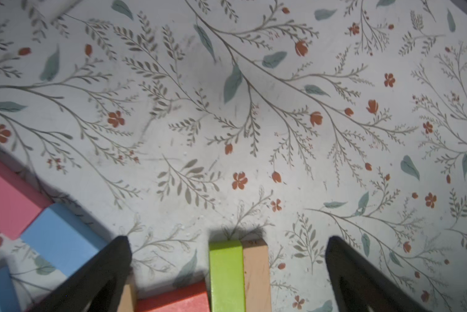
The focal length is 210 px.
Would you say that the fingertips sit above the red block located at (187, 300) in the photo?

Yes.

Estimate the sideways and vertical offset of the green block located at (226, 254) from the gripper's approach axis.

Left by 0.001 metres; down by 0.088 metres.

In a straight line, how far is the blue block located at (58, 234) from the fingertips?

Approximately 0.149 metres.

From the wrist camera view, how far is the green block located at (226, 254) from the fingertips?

Approximately 0.104 metres.

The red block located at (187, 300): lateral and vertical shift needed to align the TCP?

Left by 0.034 metres; down by 0.112 metres.

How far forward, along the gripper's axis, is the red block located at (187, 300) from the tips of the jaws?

Approximately 0.032 metres.

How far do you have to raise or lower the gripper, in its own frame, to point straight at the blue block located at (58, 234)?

Down by 0.054 metres.

